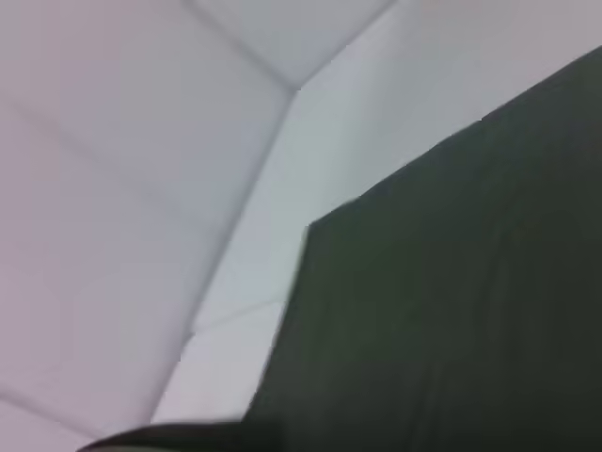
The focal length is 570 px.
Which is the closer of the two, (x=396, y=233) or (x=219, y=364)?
(x=396, y=233)

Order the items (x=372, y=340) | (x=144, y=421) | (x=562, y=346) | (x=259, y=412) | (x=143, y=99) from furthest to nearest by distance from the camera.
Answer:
(x=143, y=99), (x=144, y=421), (x=259, y=412), (x=372, y=340), (x=562, y=346)

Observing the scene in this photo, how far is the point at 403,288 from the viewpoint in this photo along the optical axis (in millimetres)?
530

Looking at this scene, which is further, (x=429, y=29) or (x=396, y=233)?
(x=429, y=29)

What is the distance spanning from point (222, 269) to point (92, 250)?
0.222m

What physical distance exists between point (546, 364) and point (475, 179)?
0.705 feet

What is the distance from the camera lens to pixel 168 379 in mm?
952

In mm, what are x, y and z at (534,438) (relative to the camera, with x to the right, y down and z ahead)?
(133, 123, 335)

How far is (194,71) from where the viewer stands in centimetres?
113.6

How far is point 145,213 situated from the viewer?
1.006 meters

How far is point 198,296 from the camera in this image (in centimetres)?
102.6

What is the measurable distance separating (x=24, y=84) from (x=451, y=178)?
733 millimetres

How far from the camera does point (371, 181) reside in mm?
715

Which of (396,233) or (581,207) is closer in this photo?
(581,207)

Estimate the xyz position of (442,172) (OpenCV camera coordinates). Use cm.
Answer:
(13.9, -5.5, 58.3)

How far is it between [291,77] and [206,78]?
193 millimetres

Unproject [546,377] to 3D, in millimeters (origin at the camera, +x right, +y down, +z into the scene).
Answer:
(147, 92, 353)

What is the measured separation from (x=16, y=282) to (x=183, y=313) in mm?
268

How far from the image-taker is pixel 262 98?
1.222 m

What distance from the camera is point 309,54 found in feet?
3.853

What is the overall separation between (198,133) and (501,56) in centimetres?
64.9

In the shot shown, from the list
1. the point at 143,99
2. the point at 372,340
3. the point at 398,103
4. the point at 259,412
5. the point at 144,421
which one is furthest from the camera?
the point at 143,99

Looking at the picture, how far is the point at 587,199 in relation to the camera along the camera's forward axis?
404 millimetres
